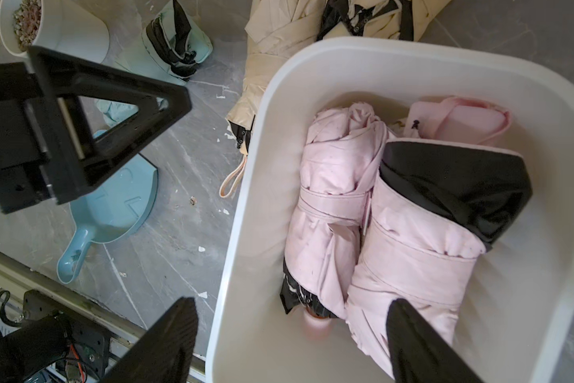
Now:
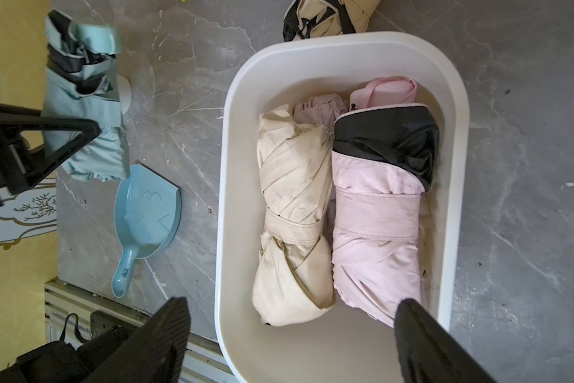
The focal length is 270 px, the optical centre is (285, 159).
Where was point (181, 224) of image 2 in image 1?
[154, 210]
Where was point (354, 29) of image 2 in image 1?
[413, 34]
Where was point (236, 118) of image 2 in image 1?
[271, 118]
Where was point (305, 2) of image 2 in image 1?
out of view
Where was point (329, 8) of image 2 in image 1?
[392, 0]
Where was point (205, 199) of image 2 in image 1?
[189, 188]
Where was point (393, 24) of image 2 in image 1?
[450, 37]
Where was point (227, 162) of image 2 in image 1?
[250, 173]
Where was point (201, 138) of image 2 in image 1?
[192, 116]
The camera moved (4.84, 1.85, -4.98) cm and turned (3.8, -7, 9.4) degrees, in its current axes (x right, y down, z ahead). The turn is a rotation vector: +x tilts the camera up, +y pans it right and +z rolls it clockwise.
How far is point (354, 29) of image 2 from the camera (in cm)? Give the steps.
In image 1: (413, 34)
Lens distortion: small, but non-square pixels can throw off triangulation
Depth by eye: about 26.7 cm
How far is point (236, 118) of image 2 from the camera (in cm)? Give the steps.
In image 1: (271, 118)
Lens distortion: small
Without the rotation = (271, 118) rotated by (-3.8, 7, -9.4) degrees = (299, 136)
Parallax in x = 299 - 236 = 63 px
Pixels from centre = 299 - 285 = 14 px
Depth = (focal length * move right - pixels from centre * move ahead) / parallax = (270 * 4.84 - 14 * (-4.98)) / 63 = (1306.8 - (-69.72)) / 63 = 1376.52 / 63 = 21.8 cm
